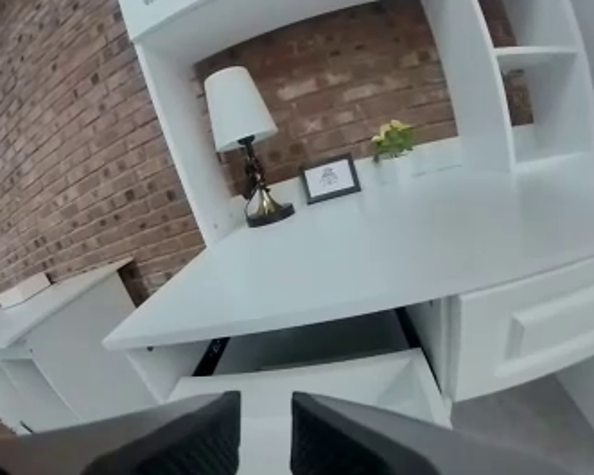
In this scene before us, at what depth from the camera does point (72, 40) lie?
0.755 metres

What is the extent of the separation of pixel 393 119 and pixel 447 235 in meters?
0.599

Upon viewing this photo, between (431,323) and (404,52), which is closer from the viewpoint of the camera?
(431,323)

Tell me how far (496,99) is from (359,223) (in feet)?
1.411

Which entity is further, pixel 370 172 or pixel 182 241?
pixel 182 241

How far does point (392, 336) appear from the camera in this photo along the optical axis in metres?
0.477

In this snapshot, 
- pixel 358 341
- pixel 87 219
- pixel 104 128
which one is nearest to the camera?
pixel 358 341

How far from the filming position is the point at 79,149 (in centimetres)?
89.1

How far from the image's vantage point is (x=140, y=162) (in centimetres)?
89.3

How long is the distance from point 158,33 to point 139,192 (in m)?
0.601

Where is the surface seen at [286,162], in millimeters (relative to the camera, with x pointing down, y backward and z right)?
(-240, -855, -32)

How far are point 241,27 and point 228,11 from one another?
0.099 metres

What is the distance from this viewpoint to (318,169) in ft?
2.517

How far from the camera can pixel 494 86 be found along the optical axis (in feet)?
1.614

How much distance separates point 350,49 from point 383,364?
0.841 meters

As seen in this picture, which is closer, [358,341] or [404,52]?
[358,341]

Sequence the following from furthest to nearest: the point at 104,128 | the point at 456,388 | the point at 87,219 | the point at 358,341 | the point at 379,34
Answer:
the point at 87,219 > the point at 104,128 > the point at 379,34 > the point at 358,341 > the point at 456,388

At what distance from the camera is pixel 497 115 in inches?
20.30

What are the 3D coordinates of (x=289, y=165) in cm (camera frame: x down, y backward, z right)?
(-22.9, -85.7, -2.1)

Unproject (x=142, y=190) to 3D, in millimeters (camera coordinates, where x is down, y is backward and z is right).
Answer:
(-186, -927, -577)

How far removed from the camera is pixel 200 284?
0.387m

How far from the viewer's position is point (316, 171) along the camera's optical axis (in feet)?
2.519

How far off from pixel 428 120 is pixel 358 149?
23.7cm
